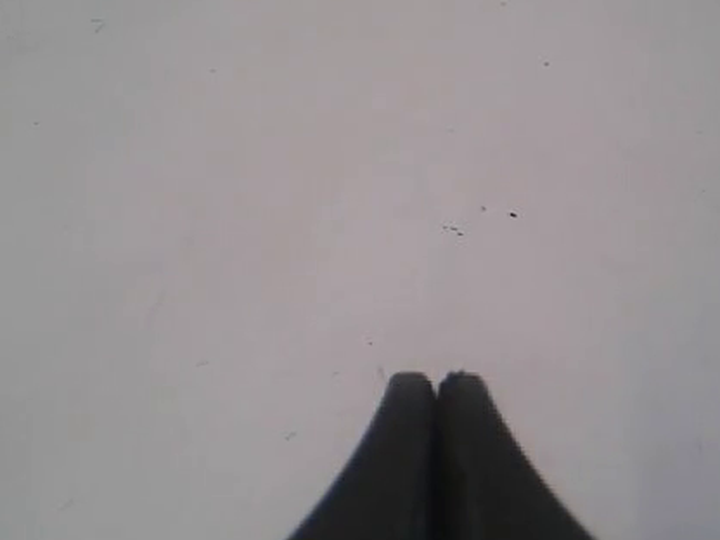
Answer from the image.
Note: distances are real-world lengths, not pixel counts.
What's the straight distance from the spot at 90,63 over to the spot at 340,360?
=> Roughly 237 millimetres.
Checking: how far is the spot at 672,461 from the spot at 591,28?
=> 227 millimetres or so.
So how far away from us is the spot at 459,352 in this picture?
=> Depth: 280 millimetres.
